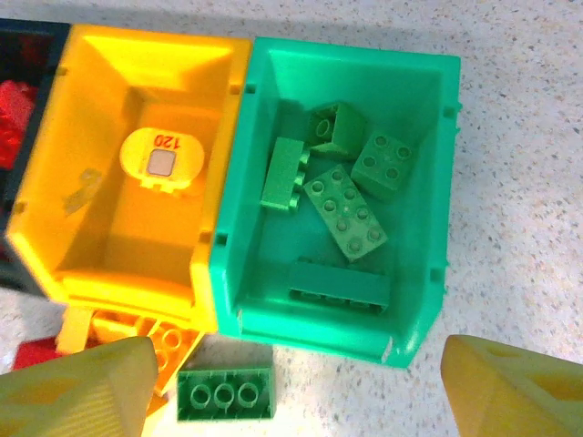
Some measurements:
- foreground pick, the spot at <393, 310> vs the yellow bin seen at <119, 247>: The spot at <393, 310>
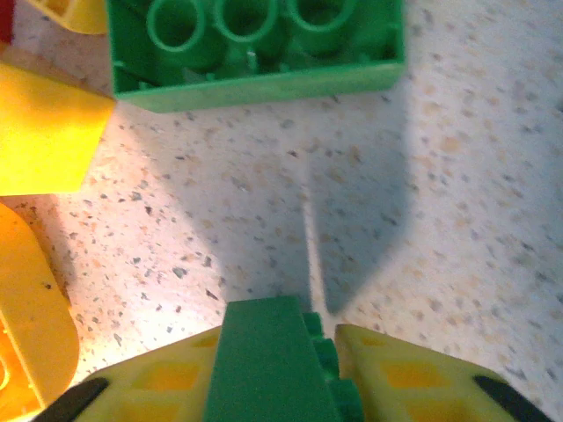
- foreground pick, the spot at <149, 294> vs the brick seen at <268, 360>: The brick seen at <268, 360>
